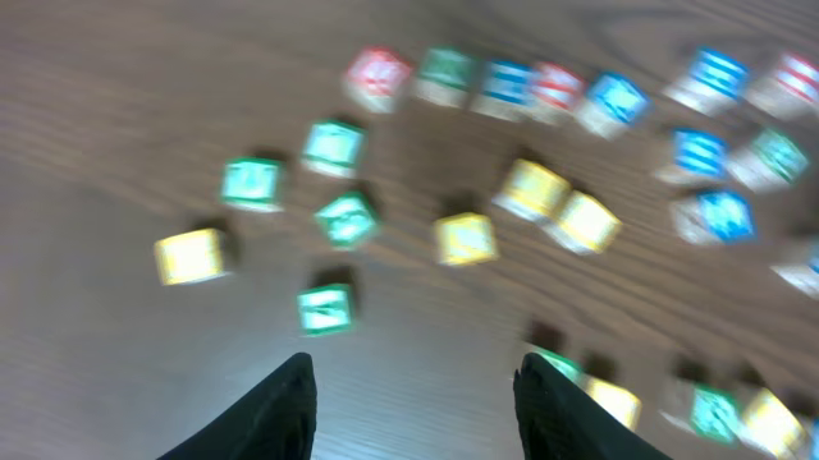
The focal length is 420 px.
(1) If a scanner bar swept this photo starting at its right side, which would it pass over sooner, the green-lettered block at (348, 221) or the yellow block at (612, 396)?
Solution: the yellow block
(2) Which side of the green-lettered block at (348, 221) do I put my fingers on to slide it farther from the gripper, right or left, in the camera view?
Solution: right
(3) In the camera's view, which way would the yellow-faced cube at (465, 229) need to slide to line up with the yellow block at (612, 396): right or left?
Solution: right
